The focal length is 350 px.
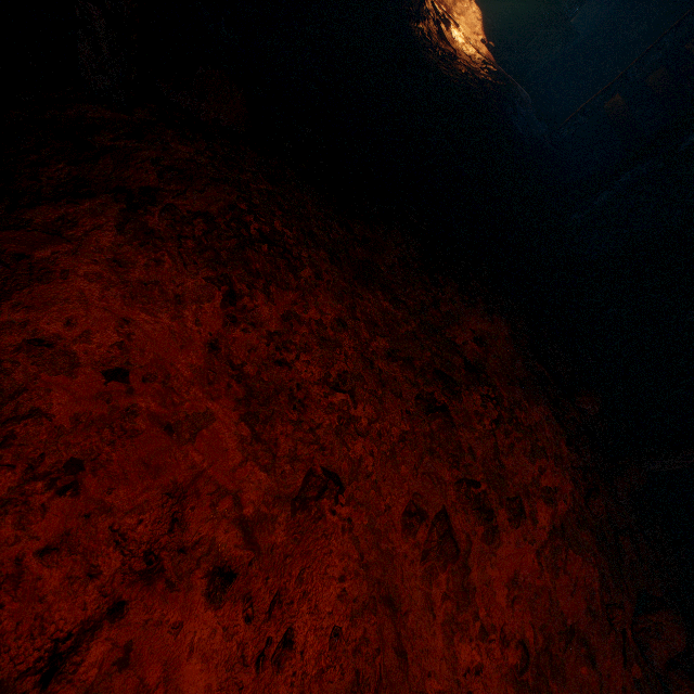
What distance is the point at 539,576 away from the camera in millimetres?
1875

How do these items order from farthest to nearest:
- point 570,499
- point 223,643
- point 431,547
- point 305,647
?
point 570,499
point 431,547
point 305,647
point 223,643

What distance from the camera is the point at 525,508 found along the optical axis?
1.94m

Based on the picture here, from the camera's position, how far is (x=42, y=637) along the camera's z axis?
3.13ft

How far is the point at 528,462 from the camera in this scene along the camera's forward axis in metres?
2.09

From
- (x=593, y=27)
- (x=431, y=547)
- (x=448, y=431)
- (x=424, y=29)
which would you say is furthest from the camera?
(x=593, y=27)

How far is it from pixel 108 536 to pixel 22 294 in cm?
86

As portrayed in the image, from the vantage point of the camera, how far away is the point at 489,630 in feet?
5.49

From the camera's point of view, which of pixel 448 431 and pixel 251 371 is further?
pixel 448 431

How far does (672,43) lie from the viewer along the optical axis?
512 centimetres

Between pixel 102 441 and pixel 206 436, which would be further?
pixel 206 436

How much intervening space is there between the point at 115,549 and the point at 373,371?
127cm

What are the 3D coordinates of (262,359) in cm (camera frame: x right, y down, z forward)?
(-37, 5, 152)

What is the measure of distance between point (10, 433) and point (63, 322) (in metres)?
0.38

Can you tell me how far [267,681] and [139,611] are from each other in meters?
0.49

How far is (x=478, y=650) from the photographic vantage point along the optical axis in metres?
1.61

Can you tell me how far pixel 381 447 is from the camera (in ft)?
5.56

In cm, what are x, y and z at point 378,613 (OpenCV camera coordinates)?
(13, 110, 143)

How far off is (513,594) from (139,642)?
171cm

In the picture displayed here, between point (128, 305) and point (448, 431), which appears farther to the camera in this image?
point (448, 431)

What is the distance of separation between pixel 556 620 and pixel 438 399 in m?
1.31

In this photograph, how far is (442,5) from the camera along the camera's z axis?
6555mm

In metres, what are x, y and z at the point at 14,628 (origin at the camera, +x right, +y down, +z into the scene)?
(-0.88, 0.75, 0.92)
